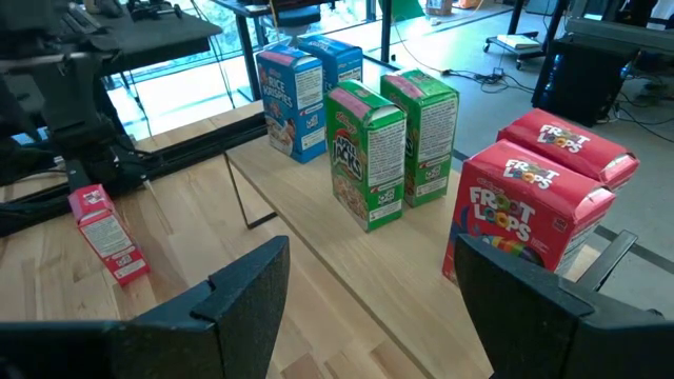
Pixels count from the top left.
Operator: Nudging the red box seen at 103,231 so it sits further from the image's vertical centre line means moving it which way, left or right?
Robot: left
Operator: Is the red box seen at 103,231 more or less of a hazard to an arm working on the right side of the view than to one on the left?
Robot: less
